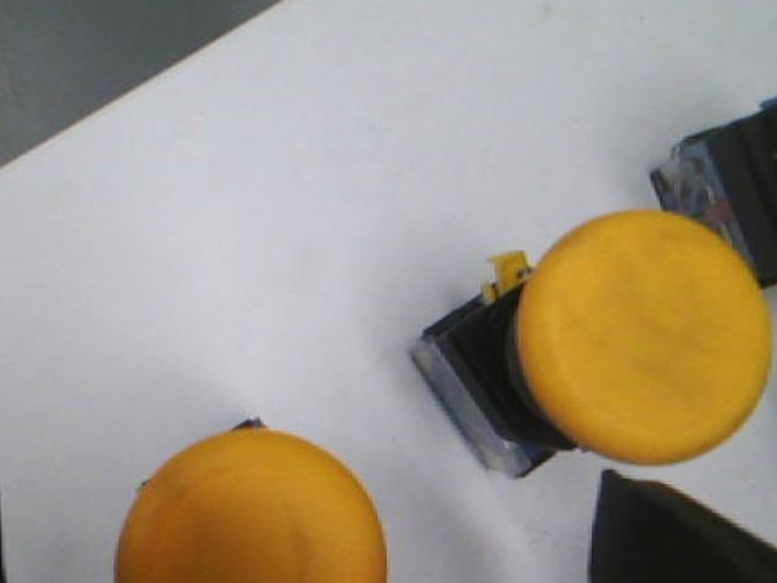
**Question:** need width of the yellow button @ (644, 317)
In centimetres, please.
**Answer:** 3.7 cm

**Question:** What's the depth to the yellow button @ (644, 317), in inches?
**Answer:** 5.2 in

